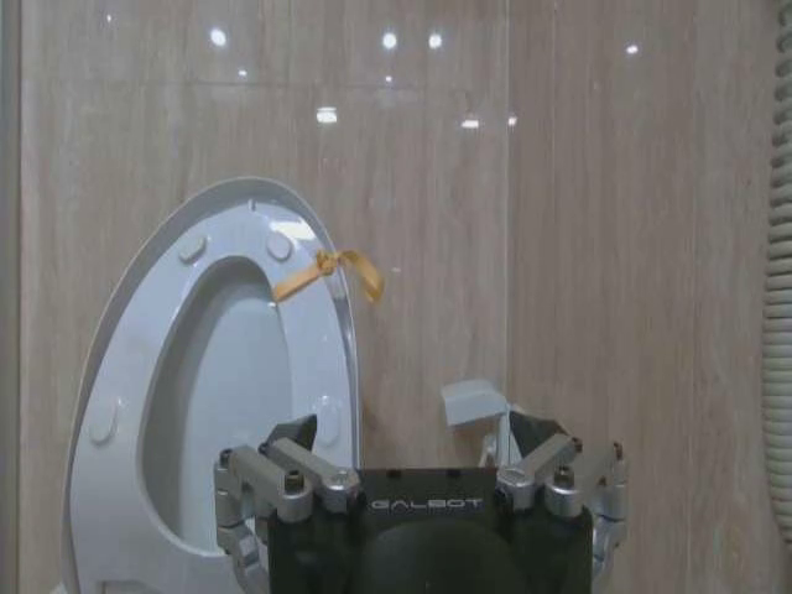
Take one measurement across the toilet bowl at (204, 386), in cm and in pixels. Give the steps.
Actual size ≈ 38.1 cm
Edge pixels: (82, 386), (357, 386)
Size in pixels = 357 - 82 = 275 px
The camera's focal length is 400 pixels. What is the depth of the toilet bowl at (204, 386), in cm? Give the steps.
Distance from the camera = focal length * actual size / size in pixels = 400 * 38.1 / 275 = 55.4 cm
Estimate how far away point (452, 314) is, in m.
0.834
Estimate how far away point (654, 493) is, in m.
0.347
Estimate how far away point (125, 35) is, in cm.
85.6
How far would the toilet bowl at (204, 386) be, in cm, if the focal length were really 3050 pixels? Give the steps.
Distance from the camera = focal length * actual size / size in pixels = 3050 * 38.1 / 275 = 422.6 cm
